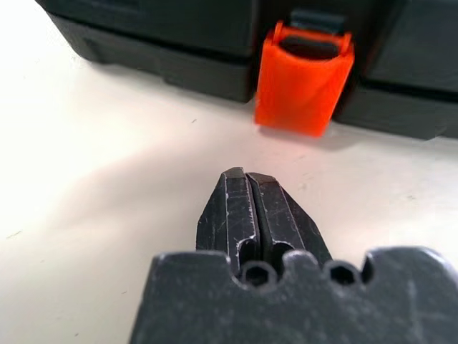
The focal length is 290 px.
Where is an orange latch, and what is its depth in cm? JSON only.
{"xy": [304, 82], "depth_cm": 8.7}
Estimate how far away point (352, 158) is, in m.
0.11
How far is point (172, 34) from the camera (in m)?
0.10
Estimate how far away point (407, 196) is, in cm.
10.5
